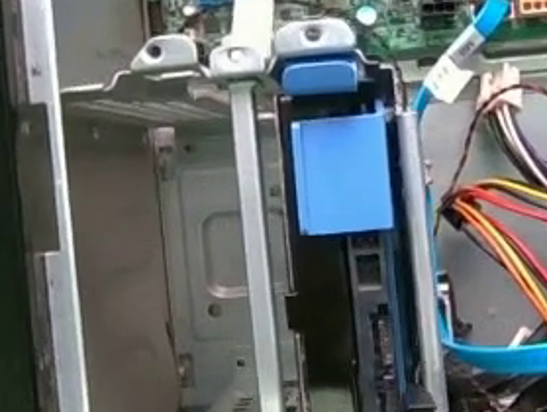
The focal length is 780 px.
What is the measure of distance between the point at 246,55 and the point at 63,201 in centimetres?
5.1

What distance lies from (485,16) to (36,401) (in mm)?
183

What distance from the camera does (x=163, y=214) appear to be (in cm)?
34.3

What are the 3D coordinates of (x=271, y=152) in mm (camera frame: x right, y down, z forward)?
(0, -13, 186)

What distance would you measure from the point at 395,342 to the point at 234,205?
165 mm

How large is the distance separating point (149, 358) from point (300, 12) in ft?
0.482

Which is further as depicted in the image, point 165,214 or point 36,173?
point 165,214

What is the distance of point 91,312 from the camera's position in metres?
0.246

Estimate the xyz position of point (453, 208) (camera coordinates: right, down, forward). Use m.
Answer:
(0.071, 0.001, 0.299)

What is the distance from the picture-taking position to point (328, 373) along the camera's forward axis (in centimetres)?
18.4

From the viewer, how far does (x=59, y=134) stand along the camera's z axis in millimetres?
176

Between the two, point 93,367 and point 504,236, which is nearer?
point 93,367

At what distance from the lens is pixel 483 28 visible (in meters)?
0.259

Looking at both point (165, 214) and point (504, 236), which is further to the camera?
point (165, 214)

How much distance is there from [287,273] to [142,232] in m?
0.135

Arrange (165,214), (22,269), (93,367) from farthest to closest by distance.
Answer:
(165,214), (93,367), (22,269)

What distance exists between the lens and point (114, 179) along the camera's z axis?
28.5cm

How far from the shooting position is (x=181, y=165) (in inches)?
13.45

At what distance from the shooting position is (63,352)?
177 millimetres

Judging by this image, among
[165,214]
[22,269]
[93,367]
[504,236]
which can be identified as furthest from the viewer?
[165,214]

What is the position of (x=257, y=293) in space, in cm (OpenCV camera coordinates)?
(-0.3, 2.0, 18.5)

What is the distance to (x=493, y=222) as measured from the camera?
275 millimetres

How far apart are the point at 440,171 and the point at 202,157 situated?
10.2 centimetres
